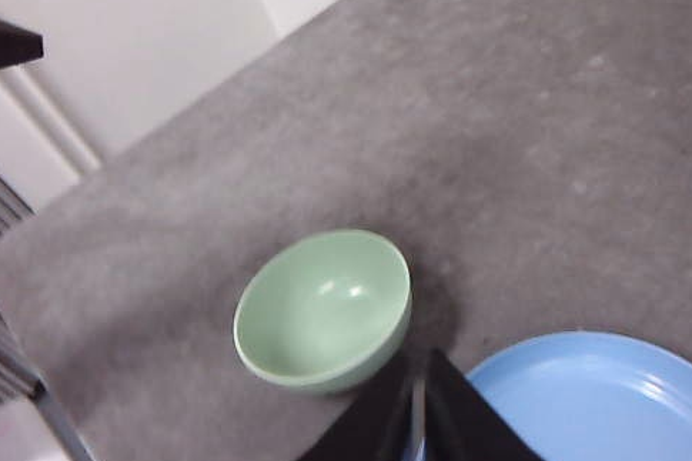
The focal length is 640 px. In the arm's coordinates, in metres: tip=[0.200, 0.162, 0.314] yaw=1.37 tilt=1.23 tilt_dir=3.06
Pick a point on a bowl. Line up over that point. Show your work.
Bowl: at (323, 316)
Where the gripper would land: below the picture
Offset right in the picture ≈ -0.164 m
Offset up in the picture ≈ 0.268 m
Picture right, in the arm's axes = (cos(yaw), sin(yaw)) = (cos(1.37), sin(1.37)) = (0.199, 0.980)
Picture up, in the arm's axes = (-sin(yaw), cos(yaw)) = (-0.980, 0.199)
Move = offset right * picture right + offset up * picture up = -0.164 * (0.199, 0.980) + 0.268 * (-0.980, 0.199) = (-0.295, -0.107) m
New position = tip + move = (0.200, 0.162) + (-0.295, -0.107) = (-0.095, 0.055) m
Distance to move = sqrt((-0.295)^2 + (-0.107)^2) = 0.314 m
Lined up already (within 0.02 m)? 0.314 >= 0.02, so no
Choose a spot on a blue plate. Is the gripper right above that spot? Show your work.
Blue plate: at (624, 416)
Where the gripper would land: below the picture
Offset right in the picture ≈ 0.050 m
Offset up in the picture ≈ 0.148 m
Picture right, in the arm's axes = (cos(yaw), sin(yaw)) = (cos(1.37), sin(1.37)) = (0.199, 0.980)
Picture up, in the arm's axes = (-sin(yaw), cos(yaw)) = (-0.980, 0.199)
Move = offset right * picture right + offset up * picture up = 0.050 * (0.199, 0.980) + 0.148 * (-0.980, 0.199) = (-0.135, 0.078) m
New position = tip + move = (0.200, 0.162) + (-0.135, 0.078) = (0.065, 0.240) m
Distance to move = sqrt((-0.135)^2 + 0.078^2) = 0.156 m
Lined up (within 0.02 m)? 0.156 >= 0.02, so no
